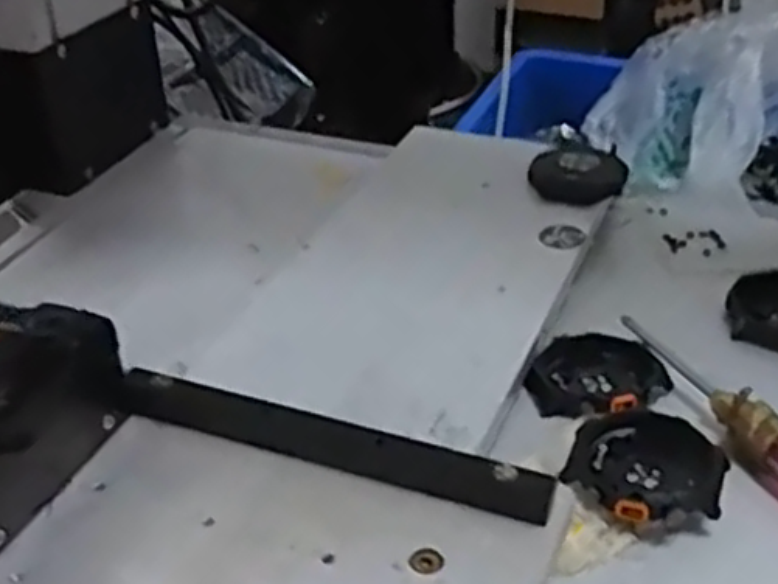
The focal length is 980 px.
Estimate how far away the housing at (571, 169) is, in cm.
49.6
